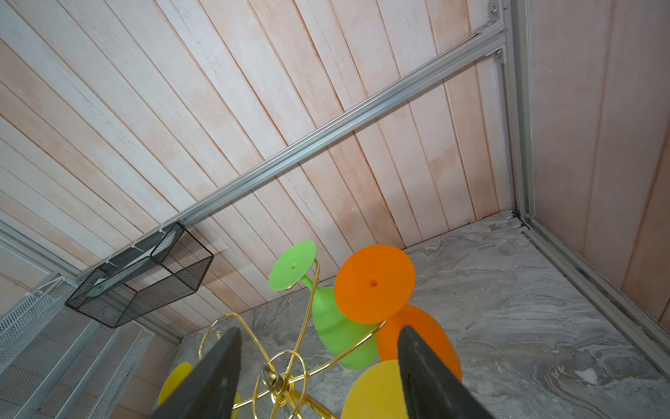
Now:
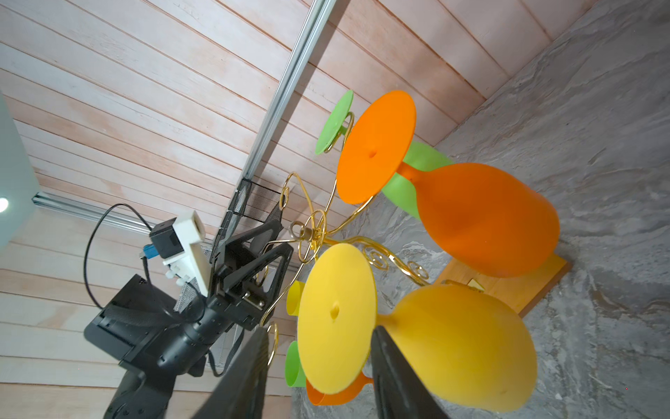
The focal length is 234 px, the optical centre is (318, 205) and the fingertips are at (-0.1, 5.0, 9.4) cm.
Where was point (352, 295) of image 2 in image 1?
out of view
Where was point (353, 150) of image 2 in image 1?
[353, 272]
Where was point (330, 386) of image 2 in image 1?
out of view
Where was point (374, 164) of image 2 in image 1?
[375, 294]
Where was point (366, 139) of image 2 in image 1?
[369, 269]
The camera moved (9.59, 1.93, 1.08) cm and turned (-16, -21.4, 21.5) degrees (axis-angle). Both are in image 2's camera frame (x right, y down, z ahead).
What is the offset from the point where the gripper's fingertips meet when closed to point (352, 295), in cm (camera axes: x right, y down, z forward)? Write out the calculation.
Match in image 1: out of view, so can't triangulate
Depth ~ 12.4 cm
Right of the camera ~ 1.8 cm
Down from the camera ~ 4.4 cm
From the fingertips = (right, down, depth) - fingertips = (1.8, 4.4, 12.4) - (-0.1, 5.0, 9.4) = (1.9, -0.6, 3.0) cm
Is that point where the fingertips would close? no
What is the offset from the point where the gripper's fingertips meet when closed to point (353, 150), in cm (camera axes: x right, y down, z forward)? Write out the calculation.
Match in image 1: (353, 272)
Lens distortion: small
Corrected for the turn = (353, 272) rotated by (16, 21.4, -21.5) degrees = (461, 173)
Disparity in x = 461 - 353 = 108 px
Pixels from centre = 461 - 318 = 143 px
Depth = (focal length * move right - pixels from centre * move ahead) / disparity = (234 * 9.59 - 143 * 1.08) / 108 = (2244.06 - 154.44) / 108 = 2089.62 / 108 = 19.3 cm
Right of the camera ~ 2.9 cm
Down from the camera ~ -4.3 cm
From the fingertips = (right, down, depth) - fingertips = (2.9, -4.3, 19.3) - (-0.1, 5.0, 9.4) = (3.0, -9.3, 9.9) cm
Is that point where the fingertips would close? no
